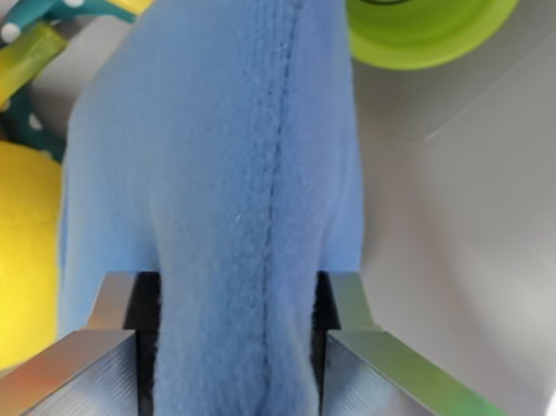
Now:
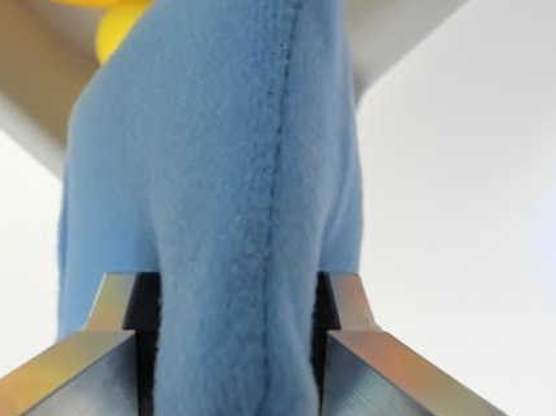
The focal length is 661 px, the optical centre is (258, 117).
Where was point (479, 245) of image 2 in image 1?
out of view
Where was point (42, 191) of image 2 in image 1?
out of view
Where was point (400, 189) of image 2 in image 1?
out of view
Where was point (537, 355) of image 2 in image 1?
out of view
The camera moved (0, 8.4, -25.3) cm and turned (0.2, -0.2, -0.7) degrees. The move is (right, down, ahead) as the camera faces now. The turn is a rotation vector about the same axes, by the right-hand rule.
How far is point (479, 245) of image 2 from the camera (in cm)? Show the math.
In image 1: out of view, so can't triangulate
Estimated depth ≈ 52.3 cm
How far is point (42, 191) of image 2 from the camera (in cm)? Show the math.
In image 1: out of view, so can't triangulate
Estimated depth ≈ 49.7 cm
